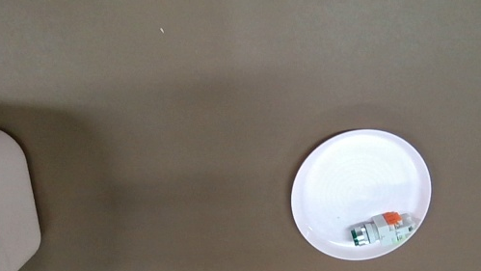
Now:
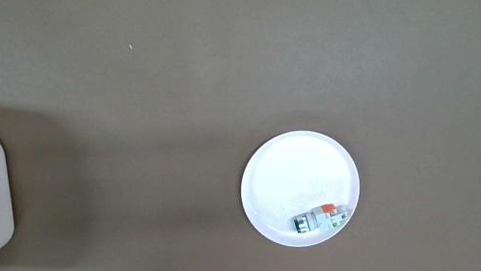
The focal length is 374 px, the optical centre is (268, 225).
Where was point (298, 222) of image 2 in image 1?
[356, 233]
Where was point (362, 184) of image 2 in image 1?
[434, 191]
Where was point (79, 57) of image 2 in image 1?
[102, 44]
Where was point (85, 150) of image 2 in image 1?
[113, 153]
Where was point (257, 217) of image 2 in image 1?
[308, 227]
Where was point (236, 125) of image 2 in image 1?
[286, 122]
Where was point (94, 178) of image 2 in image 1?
[125, 183]
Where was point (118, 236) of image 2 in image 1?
[152, 246]
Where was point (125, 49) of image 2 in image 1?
[156, 33]
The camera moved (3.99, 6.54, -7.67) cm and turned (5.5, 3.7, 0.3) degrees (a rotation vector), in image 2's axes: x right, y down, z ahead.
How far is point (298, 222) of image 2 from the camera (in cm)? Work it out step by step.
In image 1: (356, 233)
Lens distortion: small
Without the rotation = (356, 233) rotated by (-5.5, -3.7, -0.3) degrees = (331, 268)
Parallax in y = 268 - 222 = 46 px
Pixels from centre = 268 - 225 = 43 px
Depth = (focal length * move down - pixels from centre * move ahead) / parallax = (374 * 6.54 - 43 * (-7.67)) / 46 = (2445.96 - (-329.81)) / 46 = 2775.77 / 46 = 60.3 cm
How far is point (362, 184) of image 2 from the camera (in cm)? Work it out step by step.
In image 1: (434, 191)
Lens distortion: small
Without the rotation = (434, 191) rotated by (-5.5, -3.7, -0.3) degrees = (405, 227)
Parallax in x = 405 - 362 = 43 px
Pixels from centre = 405 - 268 = 137 px
Depth = (focal length * move right - pixels from centre * move ahead) / parallax = (374 * 3.99 - 137 * (-7.67)) / 43 = (1492.26 - (-1050.79)) / 43 = 2543.05 / 43 = 59.1 cm
